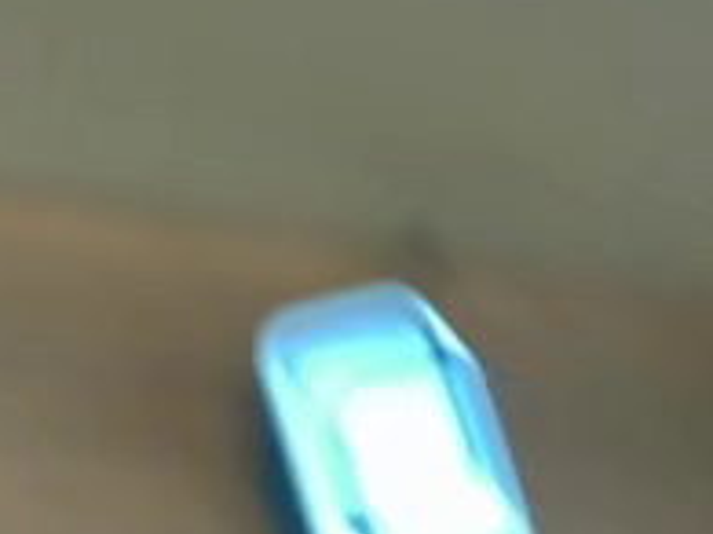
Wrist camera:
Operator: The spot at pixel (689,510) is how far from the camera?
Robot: 60.7 cm
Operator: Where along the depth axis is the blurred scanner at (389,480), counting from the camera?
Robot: 47.1 cm
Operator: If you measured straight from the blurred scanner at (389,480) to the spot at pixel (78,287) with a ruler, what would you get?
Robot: 19.2 cm
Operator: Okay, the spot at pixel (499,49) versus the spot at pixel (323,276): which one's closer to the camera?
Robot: The spot at pixel (499,49)
